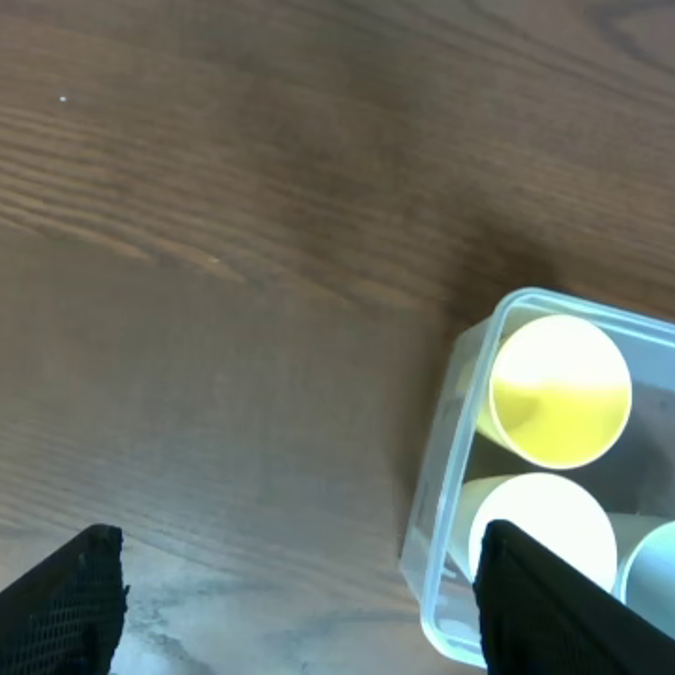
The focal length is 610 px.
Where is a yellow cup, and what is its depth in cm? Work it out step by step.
Location: (559, 385)
Edges: (527, 457), (593, 325)
Size in pixels = √((593 - 527)² + (457 - 325)²) = 148 px
Actual size ≈ 7.7 cm
Depth = focal length × actual size / size in pixels = 610 × 7.7 / 148 = 31.7 cm
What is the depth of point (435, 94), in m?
0.422
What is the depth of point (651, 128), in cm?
42.9
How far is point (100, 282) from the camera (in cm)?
39.3
